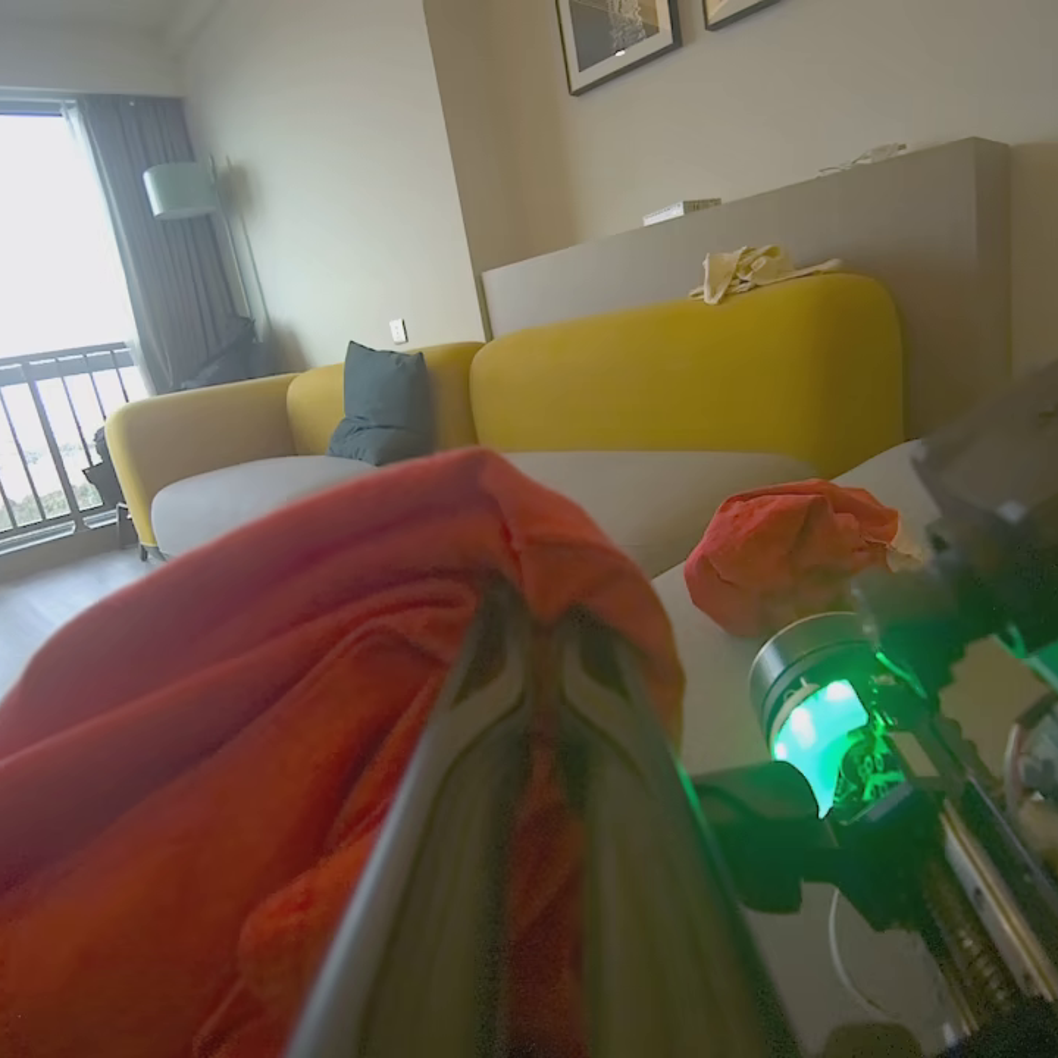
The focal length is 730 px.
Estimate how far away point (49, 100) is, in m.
3.097
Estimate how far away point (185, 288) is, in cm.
348.7
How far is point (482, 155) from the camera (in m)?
2.416
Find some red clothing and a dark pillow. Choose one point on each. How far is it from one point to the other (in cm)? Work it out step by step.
Red clothing: at (800, 534), depth ~ 56.2 cm
Dark pillow: at (382, 435), depth ~ 208.4 cm
Offset in the image plane ~ 73.7 cm
Depth offset = 208.4 - 56.2 = 152.2 cm
Distance = sqrt(offset in the image plane**2 + depth offset**2) = sqrt(73.7**2 + 152.2**2) = 169.1 cm
